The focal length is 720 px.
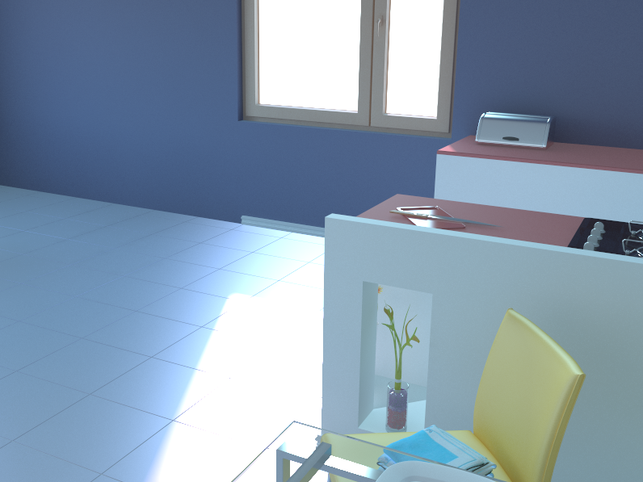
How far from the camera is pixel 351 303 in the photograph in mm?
2164

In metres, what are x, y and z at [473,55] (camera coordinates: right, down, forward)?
(0.85, -1.04, 3.97)

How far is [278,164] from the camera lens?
4.73 metres

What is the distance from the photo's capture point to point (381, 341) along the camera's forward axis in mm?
2566

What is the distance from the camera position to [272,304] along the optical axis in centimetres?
358

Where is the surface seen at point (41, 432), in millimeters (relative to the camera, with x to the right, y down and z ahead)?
(-951, 650, 2454)

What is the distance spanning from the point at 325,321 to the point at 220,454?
574 mm

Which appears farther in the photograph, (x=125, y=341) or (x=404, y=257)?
(x=125, y=341)

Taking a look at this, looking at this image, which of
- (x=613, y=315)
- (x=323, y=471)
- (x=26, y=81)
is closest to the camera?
(x=323, y=471)

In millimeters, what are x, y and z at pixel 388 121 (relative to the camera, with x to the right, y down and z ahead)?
(411, -729, 4346)

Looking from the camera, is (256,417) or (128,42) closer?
(256,417)

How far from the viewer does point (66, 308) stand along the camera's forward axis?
11.4 ft

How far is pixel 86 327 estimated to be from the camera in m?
3.28

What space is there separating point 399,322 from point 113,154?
351cm

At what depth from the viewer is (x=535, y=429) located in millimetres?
1516

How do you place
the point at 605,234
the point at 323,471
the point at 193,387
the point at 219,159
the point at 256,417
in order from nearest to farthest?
the point at 323,471 → the point at 605,234 → the point at 256,417 → the point at 193,387 → the point at 219,159

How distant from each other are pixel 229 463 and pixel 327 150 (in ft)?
8.54

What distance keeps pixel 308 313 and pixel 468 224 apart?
4.53ft

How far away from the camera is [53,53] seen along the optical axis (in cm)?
537

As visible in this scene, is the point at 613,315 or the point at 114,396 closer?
the point at 613,315

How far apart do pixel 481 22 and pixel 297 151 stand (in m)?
1.41

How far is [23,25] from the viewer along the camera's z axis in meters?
5.43

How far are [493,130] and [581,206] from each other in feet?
2.14
